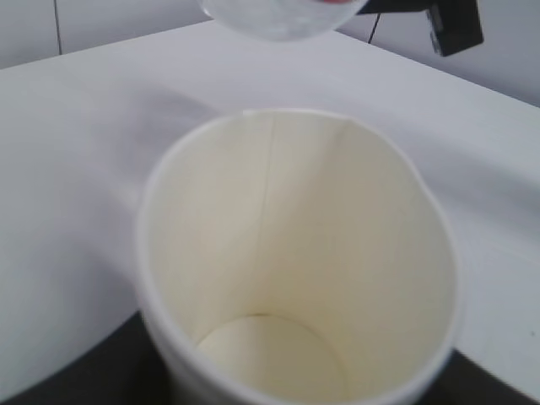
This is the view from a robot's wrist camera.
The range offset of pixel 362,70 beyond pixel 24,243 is 33.5 centimeters.
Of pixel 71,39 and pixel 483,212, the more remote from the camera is pixel 71,39.
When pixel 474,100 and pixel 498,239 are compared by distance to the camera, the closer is pixel 498,239.
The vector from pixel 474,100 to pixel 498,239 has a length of 30.1 centimeters.
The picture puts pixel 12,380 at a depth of 15.6 centimeters.
